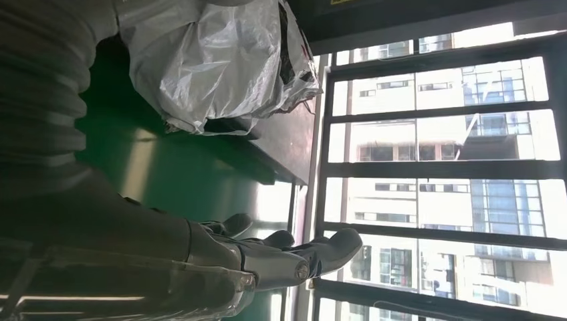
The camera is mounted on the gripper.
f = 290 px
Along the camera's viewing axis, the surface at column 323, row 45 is 20 inches out.
